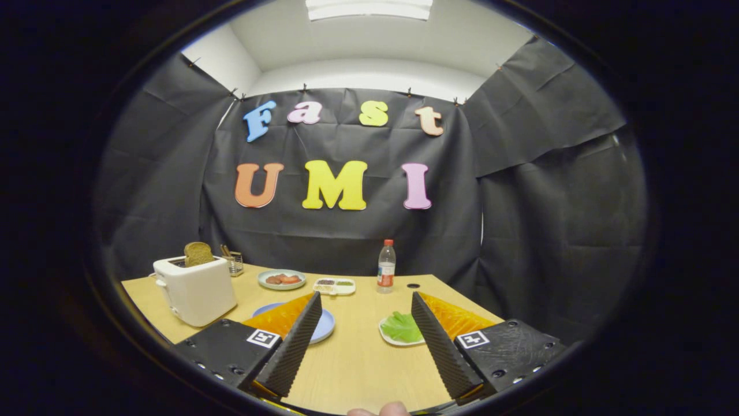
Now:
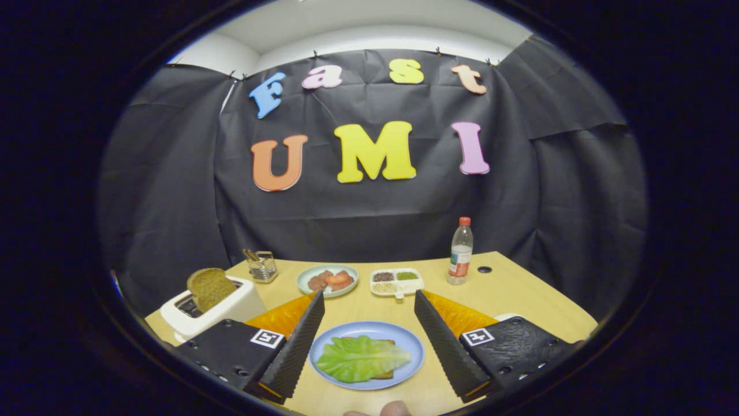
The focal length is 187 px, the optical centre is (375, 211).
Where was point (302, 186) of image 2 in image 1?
[273, 207]
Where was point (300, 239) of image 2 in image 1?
[265, 250]
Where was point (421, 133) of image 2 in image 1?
[375, 172]
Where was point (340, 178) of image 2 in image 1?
[304, 204]
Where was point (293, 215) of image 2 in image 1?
[262, 229]
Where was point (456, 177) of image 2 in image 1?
[399, 211]
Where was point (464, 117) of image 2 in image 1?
[416, 157]
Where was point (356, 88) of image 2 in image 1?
[329, 127]
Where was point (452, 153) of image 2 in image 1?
[399, 190]
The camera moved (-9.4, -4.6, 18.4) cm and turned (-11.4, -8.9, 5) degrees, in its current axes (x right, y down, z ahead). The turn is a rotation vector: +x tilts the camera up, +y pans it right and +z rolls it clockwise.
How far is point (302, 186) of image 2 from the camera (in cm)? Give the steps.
Match in image 1: (273, 207)
Lens distortion: too large to triangulate
Depth by eye ≈ 82.6 cm
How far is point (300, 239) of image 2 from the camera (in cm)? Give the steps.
Match in image 1: (265, 250)
Lens distortion: too large to triangulate
Depth by eye ≈ 83.7 cm
